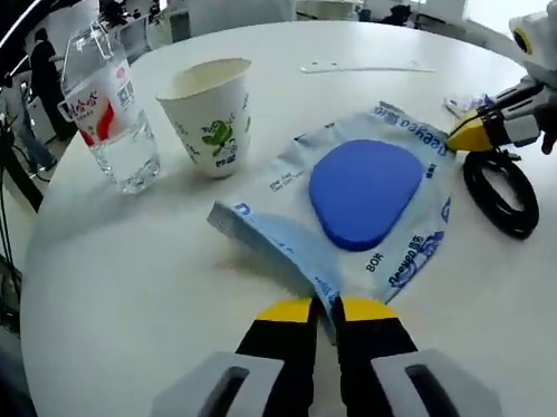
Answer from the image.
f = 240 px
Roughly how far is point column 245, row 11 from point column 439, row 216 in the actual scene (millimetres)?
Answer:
1157 millimetres
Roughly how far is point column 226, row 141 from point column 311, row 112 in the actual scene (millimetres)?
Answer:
124 millimetres
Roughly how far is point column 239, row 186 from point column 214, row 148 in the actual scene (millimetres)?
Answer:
37 millimetres
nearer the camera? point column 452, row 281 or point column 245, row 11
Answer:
point column 452, row 281
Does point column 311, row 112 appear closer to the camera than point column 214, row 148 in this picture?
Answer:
no
